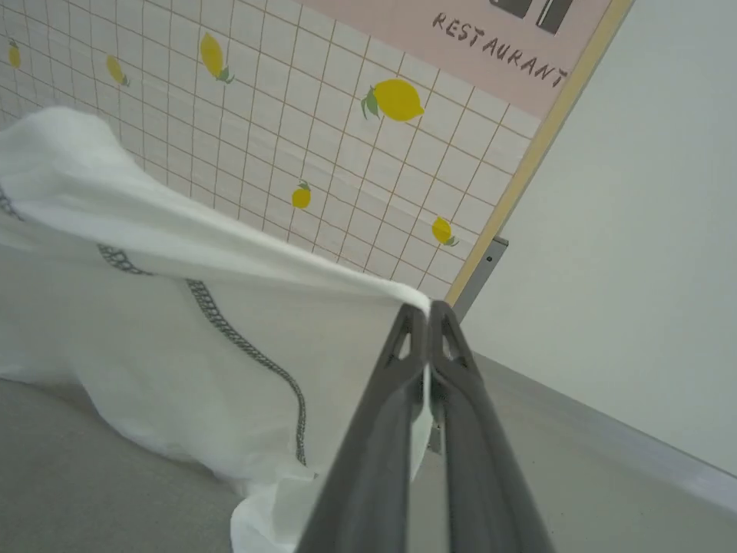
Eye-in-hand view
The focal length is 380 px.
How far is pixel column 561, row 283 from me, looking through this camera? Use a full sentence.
In this image, the depth of pixel column 561, row 283 is roughly 743 mm.
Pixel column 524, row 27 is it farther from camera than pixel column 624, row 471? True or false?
false
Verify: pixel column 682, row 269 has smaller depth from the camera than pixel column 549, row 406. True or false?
true
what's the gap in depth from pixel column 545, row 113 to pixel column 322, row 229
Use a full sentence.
The front-to-back separation from pixel column 545, row 113 back to pixel column 322, row 229 is 183 mm.
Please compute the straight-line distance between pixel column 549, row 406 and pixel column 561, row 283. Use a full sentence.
Pixel column 549, row 406 and pixel column 561, row 283 are 357 mm apart.
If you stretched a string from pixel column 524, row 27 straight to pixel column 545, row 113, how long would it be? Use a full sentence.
The distance separating pixel column 524, row 27 and pixel column 545, row 113 is roughly 101 mm.
